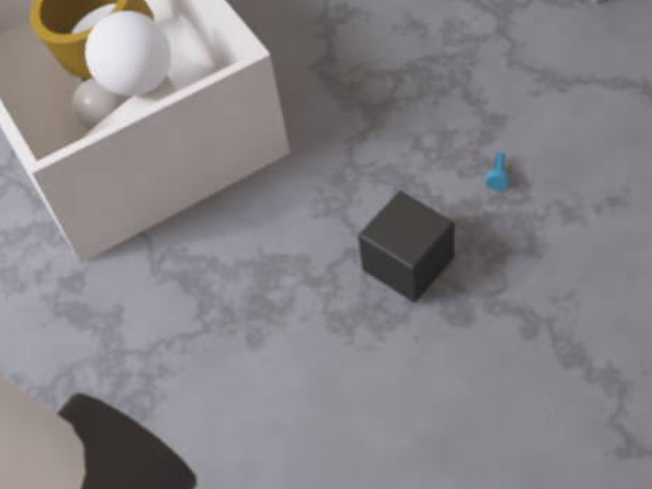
Operator: Estimate the distance between the camera and the block at [406, 246].
Robot: 0.77 metres
Operator: Tell me if the bolt at [496, 175] is beyond 1 metre from the camera. Reply YES or NO.
Robot: NO
Operator: Let me check the distance from the block at [406, 246] to the ball at [127, 53].
Robot: 0.27 metres
